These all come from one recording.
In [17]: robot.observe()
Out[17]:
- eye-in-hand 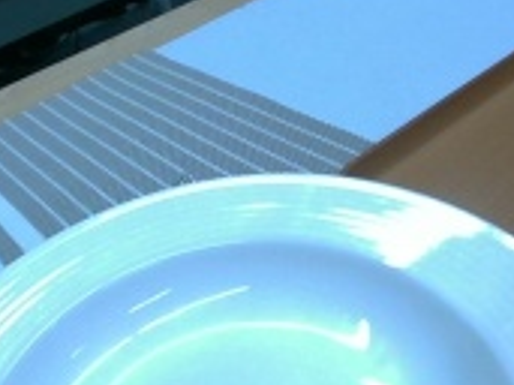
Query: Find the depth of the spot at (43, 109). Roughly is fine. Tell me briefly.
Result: 16 inches.
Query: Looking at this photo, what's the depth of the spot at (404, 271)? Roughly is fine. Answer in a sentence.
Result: The camera is 9 inches from the spot at (404, 271).
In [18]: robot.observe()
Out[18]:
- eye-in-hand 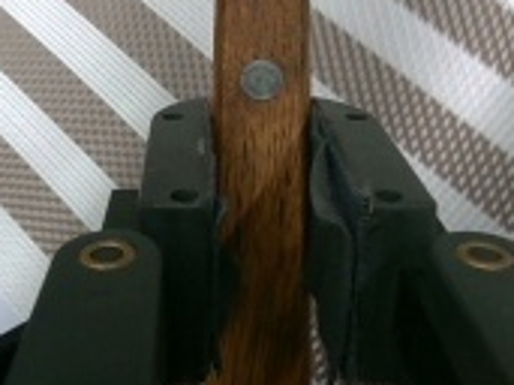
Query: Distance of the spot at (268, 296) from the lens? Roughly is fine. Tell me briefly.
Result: About 4 inches.
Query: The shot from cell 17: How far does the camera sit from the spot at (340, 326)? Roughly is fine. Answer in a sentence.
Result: I'd say 9 inches.
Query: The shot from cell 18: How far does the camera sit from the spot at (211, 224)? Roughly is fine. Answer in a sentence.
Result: I'd say 3 inches.
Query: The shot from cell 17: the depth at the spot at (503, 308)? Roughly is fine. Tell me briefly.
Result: About 8 inches from the camera.
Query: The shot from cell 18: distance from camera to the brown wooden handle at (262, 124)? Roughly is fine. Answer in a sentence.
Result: The depth is 4 inches.
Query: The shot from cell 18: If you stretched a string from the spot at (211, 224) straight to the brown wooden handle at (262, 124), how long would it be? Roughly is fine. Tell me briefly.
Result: Roughly 1 inch.
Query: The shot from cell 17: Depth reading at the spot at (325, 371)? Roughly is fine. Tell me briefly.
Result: 8 inches or so.
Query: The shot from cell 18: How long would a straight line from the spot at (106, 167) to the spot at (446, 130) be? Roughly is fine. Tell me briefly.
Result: ~3 inches
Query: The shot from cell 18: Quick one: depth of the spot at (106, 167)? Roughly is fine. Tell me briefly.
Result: Approximately 6 inches.
